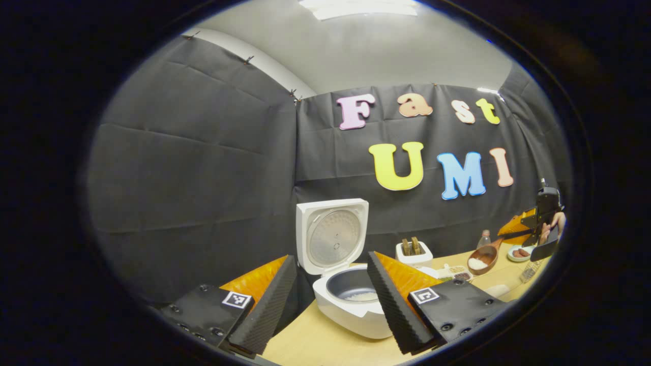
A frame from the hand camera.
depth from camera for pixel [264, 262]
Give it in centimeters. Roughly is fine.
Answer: 79 cm
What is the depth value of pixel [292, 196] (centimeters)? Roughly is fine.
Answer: 113 cm
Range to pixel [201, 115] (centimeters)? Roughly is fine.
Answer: 53 cm
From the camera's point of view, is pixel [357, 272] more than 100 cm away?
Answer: No
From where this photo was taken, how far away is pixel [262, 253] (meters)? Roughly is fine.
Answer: 0.80 m
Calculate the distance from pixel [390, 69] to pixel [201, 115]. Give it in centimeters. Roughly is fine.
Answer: 276 cm
